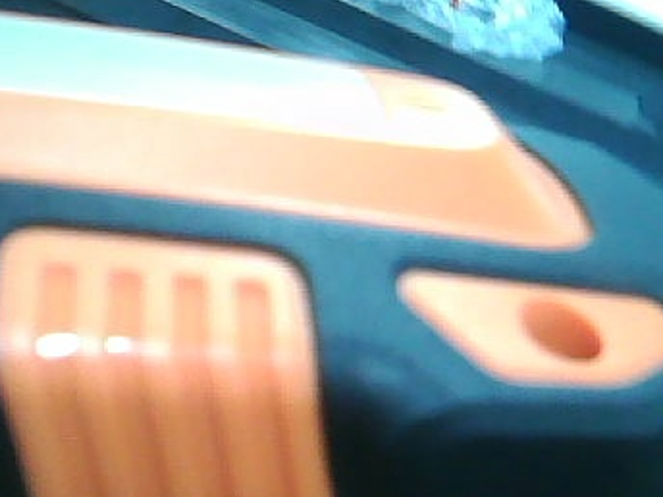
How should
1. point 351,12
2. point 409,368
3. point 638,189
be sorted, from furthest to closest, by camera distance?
point 351,12, point 638,189, point 409,368

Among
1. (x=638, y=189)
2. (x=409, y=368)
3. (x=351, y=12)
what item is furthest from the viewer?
(x=351, y=12)

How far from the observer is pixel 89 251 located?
0.063m

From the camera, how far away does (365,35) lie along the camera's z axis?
0.953 m

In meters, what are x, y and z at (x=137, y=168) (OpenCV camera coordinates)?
(-0.014, -0.006, 0.071)

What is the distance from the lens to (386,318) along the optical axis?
6.4cm

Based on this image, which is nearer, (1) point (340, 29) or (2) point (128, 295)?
(2) point (128, 295)

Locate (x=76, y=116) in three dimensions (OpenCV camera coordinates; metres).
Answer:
(-0.020, -0.011, 0.076)

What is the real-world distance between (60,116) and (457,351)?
0.037 m

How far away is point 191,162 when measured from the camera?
0.073m

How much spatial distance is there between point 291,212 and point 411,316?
0.012 m

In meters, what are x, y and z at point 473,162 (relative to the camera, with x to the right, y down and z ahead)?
(0.012, -0.007, 0.080)

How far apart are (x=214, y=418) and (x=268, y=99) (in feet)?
0.118

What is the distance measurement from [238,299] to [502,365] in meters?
0.018

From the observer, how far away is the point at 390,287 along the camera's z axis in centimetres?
6.6

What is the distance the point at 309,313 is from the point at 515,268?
16 mm

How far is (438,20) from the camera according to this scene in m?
1.330

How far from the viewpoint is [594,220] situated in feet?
0.250

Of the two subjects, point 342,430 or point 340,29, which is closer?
point 342,430

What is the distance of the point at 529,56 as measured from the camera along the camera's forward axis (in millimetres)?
1407

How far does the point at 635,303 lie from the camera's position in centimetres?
6.8

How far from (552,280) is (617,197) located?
0.016 meters

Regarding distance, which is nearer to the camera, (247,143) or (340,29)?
(247,143)
